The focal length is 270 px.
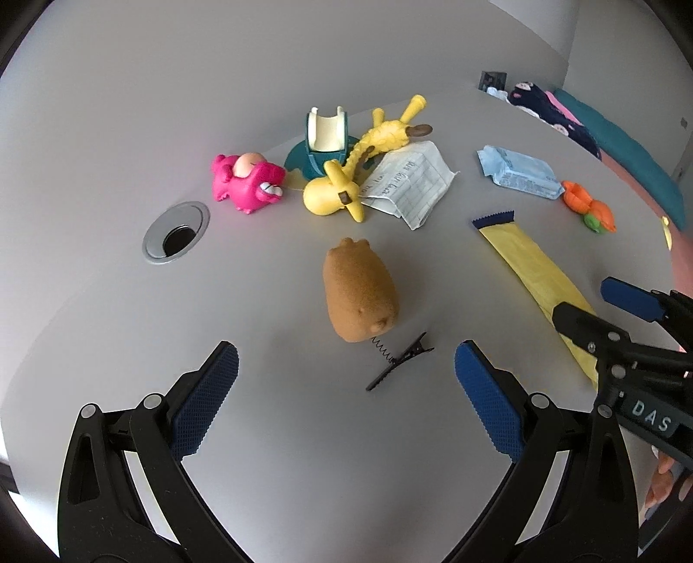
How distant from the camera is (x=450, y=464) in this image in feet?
0.317

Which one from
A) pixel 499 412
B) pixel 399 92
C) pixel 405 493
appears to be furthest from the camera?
pixel 399 92

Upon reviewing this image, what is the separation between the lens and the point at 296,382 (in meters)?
0.121

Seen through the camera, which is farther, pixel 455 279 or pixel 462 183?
pixel 462 183

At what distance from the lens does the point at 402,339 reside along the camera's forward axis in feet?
0.436

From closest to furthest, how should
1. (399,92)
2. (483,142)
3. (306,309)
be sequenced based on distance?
(306,309) < (483,142) < (399,92)

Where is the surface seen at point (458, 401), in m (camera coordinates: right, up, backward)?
(0.054, -0.061, -0.114)

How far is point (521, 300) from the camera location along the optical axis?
0.144 meters

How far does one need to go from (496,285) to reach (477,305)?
2.2 centimetres

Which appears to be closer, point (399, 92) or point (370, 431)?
point (370, 431)

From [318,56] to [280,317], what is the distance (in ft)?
0.810

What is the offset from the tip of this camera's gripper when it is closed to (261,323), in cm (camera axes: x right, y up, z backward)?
(-4.6, 1.1, -0.8)

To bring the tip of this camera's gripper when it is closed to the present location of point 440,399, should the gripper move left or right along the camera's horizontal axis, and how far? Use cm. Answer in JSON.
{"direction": "right", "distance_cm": 4.5}

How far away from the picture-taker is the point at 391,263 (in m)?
0.159

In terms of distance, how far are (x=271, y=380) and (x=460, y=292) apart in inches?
4.49

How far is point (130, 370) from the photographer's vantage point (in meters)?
0.118

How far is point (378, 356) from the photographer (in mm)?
128

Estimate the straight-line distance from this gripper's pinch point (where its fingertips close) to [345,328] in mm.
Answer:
23

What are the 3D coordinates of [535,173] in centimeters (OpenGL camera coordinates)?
(17.4, 9.7, -19.0)

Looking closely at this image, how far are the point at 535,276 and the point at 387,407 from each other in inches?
4.62

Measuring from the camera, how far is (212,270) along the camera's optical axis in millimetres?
158

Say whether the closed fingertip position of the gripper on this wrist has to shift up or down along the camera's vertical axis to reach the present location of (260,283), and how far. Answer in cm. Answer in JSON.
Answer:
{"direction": "up", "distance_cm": 3.2}

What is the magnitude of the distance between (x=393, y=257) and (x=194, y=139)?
18.9cm

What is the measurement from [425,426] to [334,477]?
0.048 metres

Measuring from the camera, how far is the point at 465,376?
9.4 cm

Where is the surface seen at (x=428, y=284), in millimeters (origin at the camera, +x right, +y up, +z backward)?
(47, -4, -151)

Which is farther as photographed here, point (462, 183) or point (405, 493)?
point (462, 183)
